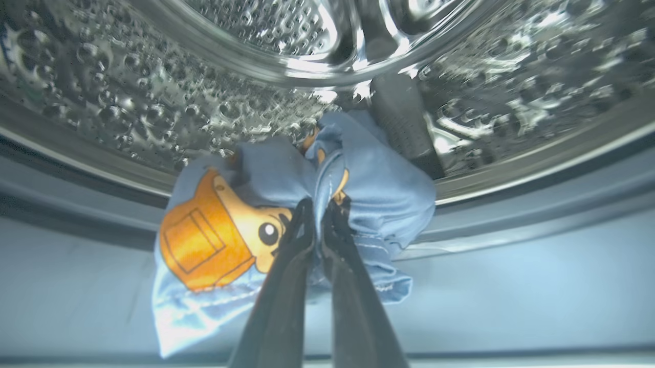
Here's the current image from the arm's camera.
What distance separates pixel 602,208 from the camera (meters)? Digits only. 0.115
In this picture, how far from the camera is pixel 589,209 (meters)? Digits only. 0.119
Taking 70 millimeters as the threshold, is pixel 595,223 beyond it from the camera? yep
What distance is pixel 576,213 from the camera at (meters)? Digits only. 0.122
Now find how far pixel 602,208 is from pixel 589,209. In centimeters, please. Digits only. 0.5
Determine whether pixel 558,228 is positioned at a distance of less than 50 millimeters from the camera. nope
